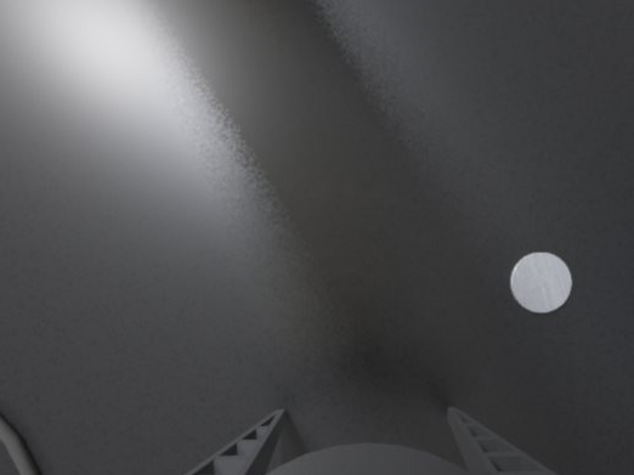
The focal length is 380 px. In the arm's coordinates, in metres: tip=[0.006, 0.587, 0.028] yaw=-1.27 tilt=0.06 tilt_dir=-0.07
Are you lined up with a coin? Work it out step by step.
Coin: at (541, 282)
Going straight down, the gripper lands at: (365, 412)
Offset right in the picture ≈ 0.073 m
Offset up in the picture ≈ 0.053 m
Picture right, in the arm's axes = (cos(yaw), sin(yaw)) = (cos(-1.27), sin(-1.27)) = (0.296, -0.955)
Picture up, in the arm's axes = (-sin(yaw), cos(yaw)) = (0.955, 0.296)
Move = offset right × picture right + offset up × picture up = 0.073 × (0.296, -0.955) + 0.053 × (0.955, 0.296) = (0.072, -0.054) m
Goal = tip + move = (0.006, 0.587) + (0.072, -0.054) = (0.078, 0.533) m
Length of the move = √(0.072² + (-0.054)²) = 0.090 m
Lined up (within 0.02 m)? 0.090 ≥ 0.02, so no
